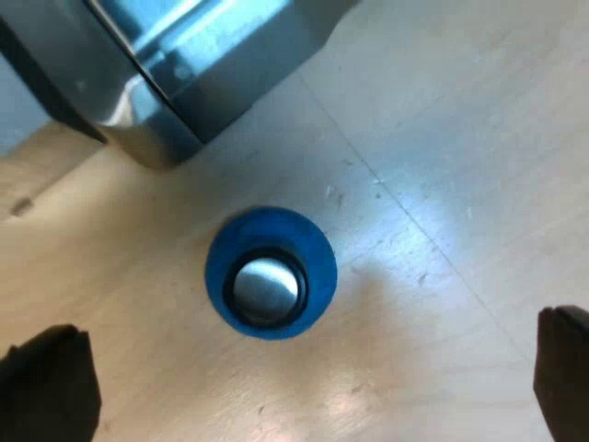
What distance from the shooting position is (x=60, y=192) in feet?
0.698

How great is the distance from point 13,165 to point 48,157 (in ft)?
0.046

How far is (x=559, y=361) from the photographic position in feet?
0.361

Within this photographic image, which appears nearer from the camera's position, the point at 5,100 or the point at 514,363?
the point at 5,100

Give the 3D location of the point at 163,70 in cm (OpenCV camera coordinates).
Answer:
(-3.9, -4.7, 15.9)

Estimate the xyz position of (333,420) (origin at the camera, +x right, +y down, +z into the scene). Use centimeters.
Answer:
(1.2, 7.3, 22.1)

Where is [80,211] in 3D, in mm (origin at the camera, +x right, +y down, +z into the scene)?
(-84, -9, 214)

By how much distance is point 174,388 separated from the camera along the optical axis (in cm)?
21.8

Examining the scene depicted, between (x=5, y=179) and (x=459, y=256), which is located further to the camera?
(x=459, y=256)

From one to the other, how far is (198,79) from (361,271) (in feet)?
0.320

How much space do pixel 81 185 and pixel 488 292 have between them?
163 millimetres

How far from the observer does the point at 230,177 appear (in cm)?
21.6

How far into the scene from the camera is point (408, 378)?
0.222m

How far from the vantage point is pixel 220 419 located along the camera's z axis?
21.9cm

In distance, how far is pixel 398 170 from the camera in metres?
0.219

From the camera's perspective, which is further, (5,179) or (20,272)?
(20,272)

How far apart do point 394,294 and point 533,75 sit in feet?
0.331

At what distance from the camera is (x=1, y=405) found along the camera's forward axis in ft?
0.289

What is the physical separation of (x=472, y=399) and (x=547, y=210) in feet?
0.264

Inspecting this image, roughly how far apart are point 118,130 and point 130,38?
2.7cm

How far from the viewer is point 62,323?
0.706 feet
